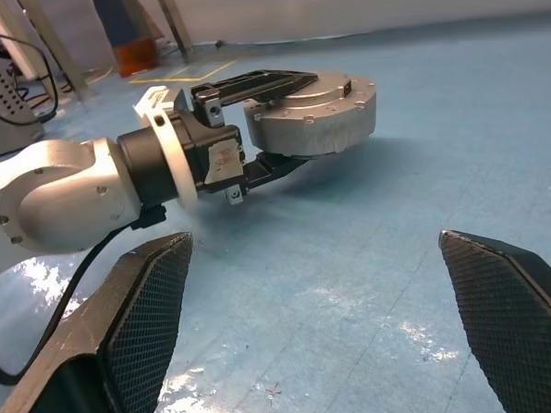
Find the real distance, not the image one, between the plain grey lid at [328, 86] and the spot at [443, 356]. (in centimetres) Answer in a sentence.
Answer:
It's about 18.0 centimetres.
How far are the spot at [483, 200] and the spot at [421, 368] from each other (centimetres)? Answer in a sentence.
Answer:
I get 12.4 centimetres.
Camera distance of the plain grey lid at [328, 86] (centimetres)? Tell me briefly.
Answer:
Approximately 25.3 centimetres.
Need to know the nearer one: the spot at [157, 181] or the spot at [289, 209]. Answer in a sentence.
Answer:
The spot at [157, 181] is nearer.
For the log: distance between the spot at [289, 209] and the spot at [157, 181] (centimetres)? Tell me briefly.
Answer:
About 10.2 centimetres.
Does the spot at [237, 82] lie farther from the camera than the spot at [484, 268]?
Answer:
Yes
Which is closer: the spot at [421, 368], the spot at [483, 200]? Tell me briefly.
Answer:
The spot at [421, 368], it seems.
